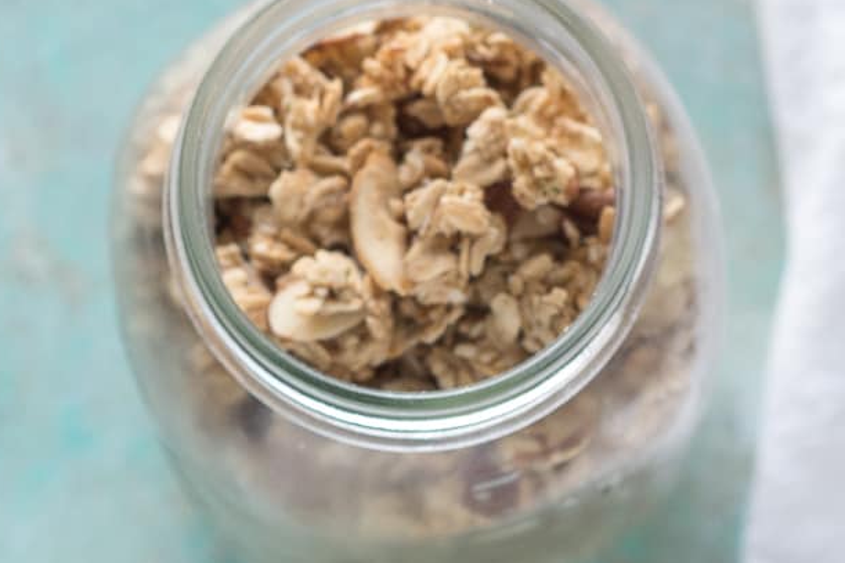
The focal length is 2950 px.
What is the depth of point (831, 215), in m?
0.542
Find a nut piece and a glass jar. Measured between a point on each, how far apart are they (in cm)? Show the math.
Nut piece: at (378, 223), depth ≈ 46.0 cm
Glass jar: at (437, 447), depth ≈ 44.3 cm
Difference in the image plane ≈ 3.5 cm
Depth difference = 46.0 − 44.3 = 1.7 cm
Straight-line distance = √(difference in the image plane² + depth difference²) = √(3.5² + 1.7²) = 3.9 cm
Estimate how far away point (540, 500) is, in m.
0.476
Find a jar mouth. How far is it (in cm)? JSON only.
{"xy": [339, 11], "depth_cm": 46.6}
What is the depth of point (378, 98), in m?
0.468
